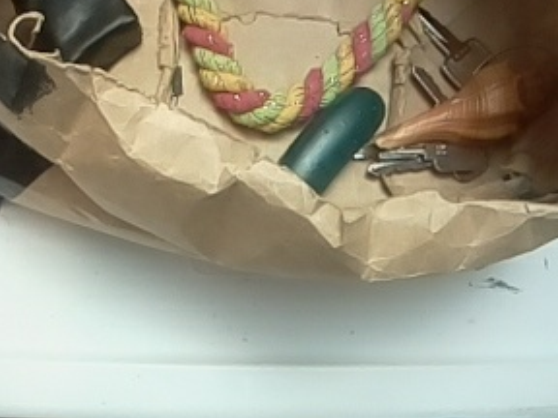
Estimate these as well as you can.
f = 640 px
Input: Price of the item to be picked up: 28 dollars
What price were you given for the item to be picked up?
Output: The price I was given is 28 dollars.
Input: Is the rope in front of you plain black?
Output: No, the rope is multicoloured, with pink, yellow and green strands.
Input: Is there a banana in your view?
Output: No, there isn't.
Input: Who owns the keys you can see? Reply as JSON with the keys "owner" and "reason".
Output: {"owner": null, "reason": "The photo doesn't show who the keys belong to, so I can't tell."}
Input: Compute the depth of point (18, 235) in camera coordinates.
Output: 26.8 centimetres
